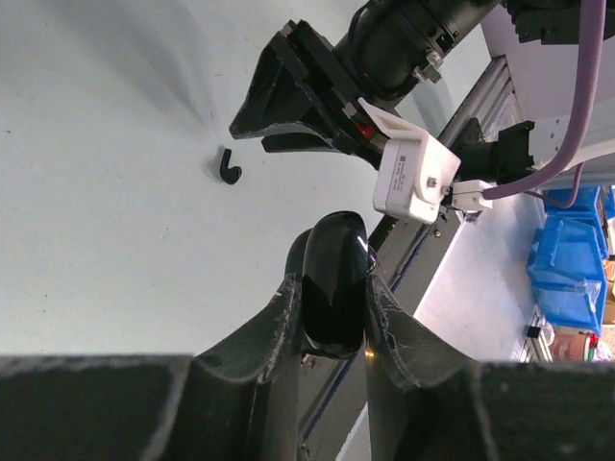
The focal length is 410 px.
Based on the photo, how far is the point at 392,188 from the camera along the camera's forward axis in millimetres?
223

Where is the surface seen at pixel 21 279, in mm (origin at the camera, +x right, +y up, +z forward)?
(-176, -31, 270)

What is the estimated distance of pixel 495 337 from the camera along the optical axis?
29.43 inches

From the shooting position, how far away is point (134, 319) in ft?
1.035

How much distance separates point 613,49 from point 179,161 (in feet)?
2.495

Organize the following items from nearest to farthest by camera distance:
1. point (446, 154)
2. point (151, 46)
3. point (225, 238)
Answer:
point (446, 154), point (151, 46), point (225, 238)

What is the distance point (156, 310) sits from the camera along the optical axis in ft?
1.071

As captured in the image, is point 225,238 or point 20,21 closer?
point 20,21

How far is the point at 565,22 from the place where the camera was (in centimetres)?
20.5

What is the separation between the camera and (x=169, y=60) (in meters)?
0.335

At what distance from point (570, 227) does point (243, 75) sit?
0.824 m

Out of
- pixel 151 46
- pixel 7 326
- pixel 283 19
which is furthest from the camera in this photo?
pixel 283 19

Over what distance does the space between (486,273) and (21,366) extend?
77.2cm

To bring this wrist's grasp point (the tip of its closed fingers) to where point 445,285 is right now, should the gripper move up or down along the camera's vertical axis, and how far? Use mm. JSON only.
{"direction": "down", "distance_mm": 66}

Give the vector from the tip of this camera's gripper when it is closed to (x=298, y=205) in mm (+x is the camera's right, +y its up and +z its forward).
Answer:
(-20, 45, 276)

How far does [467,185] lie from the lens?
0.240 metres

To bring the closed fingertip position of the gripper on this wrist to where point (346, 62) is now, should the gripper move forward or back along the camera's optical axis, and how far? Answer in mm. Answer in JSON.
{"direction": "forward", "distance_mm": 109}

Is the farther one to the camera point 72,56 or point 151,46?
point 151,46

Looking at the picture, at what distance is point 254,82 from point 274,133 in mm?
41

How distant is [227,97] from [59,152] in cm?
14.2

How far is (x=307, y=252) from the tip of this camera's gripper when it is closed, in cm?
1.7

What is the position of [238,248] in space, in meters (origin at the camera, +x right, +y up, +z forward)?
(-0.060, -0.016, 0.376)

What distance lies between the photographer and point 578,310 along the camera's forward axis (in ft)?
2.762

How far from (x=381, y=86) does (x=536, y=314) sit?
85.1cm

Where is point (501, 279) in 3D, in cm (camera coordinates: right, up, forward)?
(37.4, -9.5, 76.7)

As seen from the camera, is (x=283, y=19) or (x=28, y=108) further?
(x=283, y=19)

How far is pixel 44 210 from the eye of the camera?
10.96 inches
